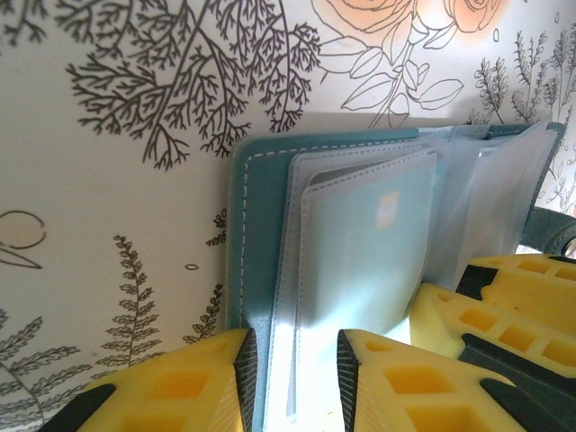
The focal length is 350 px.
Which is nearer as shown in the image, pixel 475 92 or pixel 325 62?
pixel 325 62

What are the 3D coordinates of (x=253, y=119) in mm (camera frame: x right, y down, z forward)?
(-8, -21, 74)

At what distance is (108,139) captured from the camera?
2.38 inches

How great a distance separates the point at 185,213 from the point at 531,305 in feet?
0.44

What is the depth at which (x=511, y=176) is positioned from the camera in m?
0.13

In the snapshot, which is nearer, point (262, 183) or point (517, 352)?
point (262, 183)

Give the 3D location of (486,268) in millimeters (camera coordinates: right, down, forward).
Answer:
(80, 21, 143)

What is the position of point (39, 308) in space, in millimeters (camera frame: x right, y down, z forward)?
(-48, 17, 66)

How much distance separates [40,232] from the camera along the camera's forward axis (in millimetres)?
61

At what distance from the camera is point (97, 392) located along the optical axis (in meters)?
0.06

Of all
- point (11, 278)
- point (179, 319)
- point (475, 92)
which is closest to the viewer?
point (11, 278)

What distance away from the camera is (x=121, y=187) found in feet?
0.21

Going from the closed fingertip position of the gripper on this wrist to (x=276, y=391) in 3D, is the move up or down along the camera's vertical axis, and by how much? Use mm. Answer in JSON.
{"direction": "down", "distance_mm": 19}

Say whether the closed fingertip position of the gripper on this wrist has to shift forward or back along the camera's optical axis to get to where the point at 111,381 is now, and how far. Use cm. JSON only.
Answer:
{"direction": "back", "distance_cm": 2.9}

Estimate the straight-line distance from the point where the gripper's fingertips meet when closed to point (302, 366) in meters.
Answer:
0.02

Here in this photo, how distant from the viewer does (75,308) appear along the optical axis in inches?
2.74

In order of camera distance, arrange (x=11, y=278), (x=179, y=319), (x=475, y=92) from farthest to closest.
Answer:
(x=475, y=92) → (x=179, y=319) → (x=11, y=278)

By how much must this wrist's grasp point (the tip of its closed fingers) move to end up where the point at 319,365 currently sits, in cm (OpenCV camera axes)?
(0.7, 1.4, 1.9)

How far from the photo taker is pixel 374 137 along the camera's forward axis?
93 mm

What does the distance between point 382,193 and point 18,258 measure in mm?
82

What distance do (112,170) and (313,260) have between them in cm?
5.0

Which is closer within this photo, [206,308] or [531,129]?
[206,308]

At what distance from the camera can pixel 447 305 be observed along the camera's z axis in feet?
0.39

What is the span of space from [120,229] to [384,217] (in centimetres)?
6.8

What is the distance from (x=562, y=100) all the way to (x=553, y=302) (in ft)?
0.30

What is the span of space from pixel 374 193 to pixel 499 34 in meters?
0.07

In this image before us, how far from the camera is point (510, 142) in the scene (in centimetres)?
12.4
